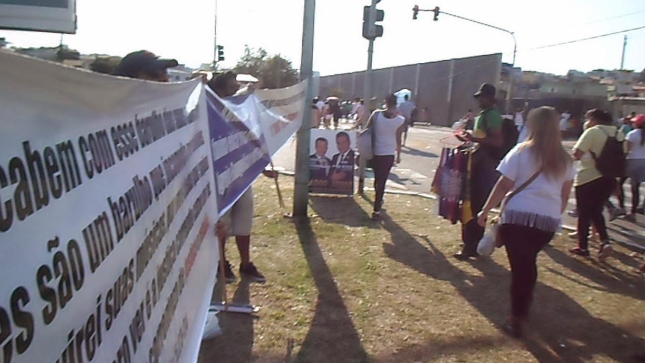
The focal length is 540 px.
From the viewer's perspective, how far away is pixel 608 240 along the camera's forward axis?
631cm

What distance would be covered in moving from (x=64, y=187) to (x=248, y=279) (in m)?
3.72

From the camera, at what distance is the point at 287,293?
4.60m

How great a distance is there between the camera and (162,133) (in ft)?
7.02

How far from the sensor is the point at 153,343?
182 cm

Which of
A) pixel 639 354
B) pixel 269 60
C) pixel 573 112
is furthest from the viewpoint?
pixel 269 60

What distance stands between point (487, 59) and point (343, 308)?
144 ft

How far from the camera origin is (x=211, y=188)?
320cm

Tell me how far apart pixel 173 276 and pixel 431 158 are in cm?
1449

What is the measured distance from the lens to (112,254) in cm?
145

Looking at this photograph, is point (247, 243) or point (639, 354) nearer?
point (639, 354)

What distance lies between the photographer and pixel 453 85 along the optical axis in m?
49.7

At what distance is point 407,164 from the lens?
46.7 ft

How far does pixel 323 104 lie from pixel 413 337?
21.0 metres

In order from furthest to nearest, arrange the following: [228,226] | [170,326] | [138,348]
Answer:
[228,226], [170,326], [138,348]

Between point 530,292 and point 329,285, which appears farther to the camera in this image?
point 329,285

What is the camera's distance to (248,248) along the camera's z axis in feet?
15.9

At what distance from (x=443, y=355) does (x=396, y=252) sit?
2.32 metres

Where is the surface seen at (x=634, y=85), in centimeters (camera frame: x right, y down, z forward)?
(3293, -1015, 5697)

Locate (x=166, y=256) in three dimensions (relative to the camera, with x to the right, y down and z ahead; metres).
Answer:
(-0.60, 0.29, 2.09)

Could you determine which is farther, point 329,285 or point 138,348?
point 329,285

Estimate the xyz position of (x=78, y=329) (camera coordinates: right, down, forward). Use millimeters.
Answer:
(-556, 337, 1232)

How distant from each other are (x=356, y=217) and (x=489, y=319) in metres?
3.40
